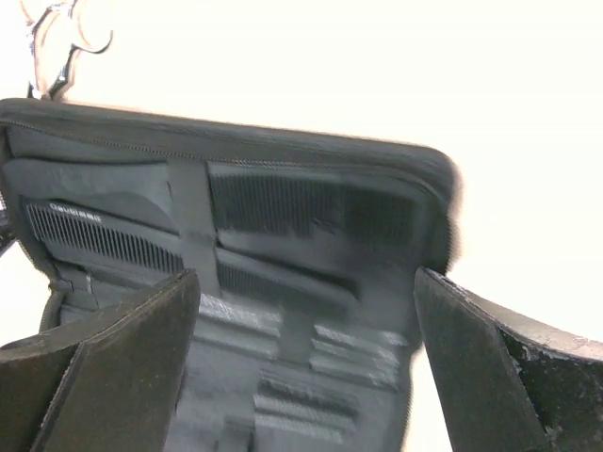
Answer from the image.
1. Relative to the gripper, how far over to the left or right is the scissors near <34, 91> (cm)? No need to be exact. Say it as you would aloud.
Left by fourteen centimetres.
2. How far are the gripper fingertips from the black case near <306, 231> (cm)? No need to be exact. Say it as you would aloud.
Two centimetres.
